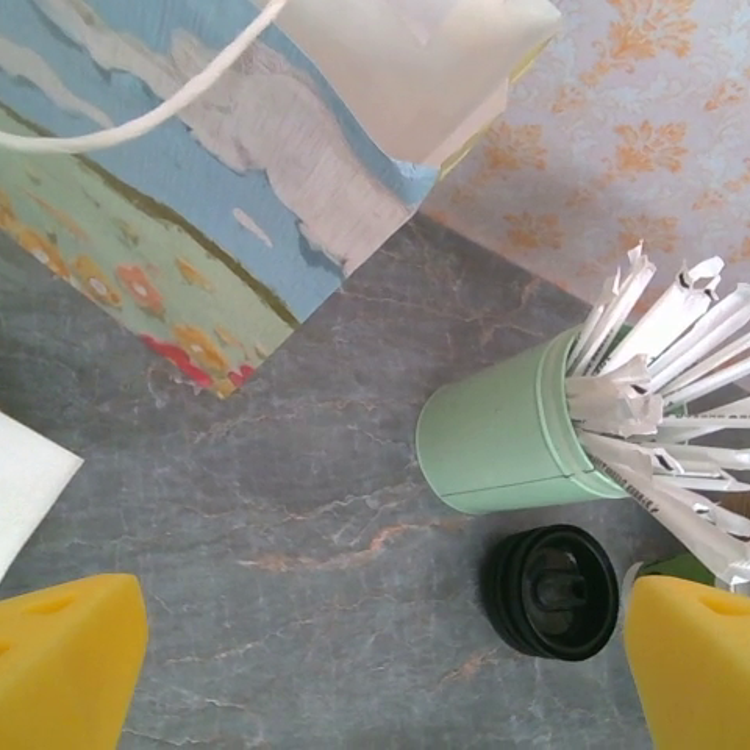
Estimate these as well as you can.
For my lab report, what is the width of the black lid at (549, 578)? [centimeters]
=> 9.4
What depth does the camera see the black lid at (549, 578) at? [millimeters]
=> 436
